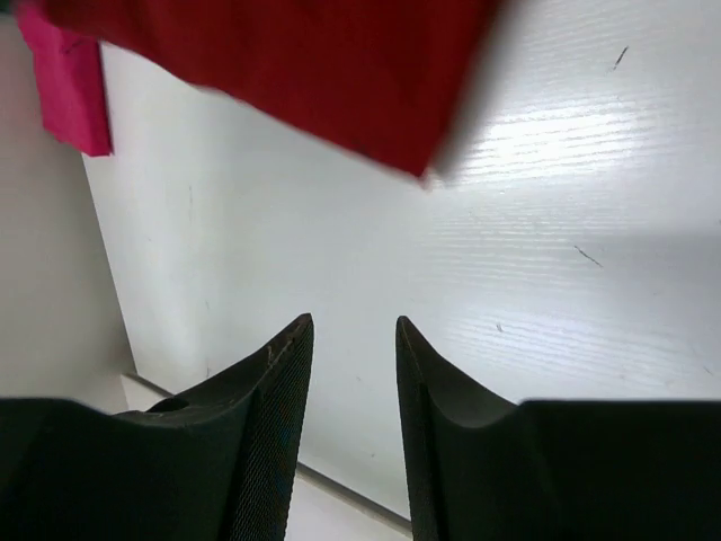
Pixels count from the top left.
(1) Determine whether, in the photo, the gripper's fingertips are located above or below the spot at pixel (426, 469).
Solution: above
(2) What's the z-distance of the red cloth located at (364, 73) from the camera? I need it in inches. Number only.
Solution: 11
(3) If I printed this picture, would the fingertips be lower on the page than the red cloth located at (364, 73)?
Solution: yes
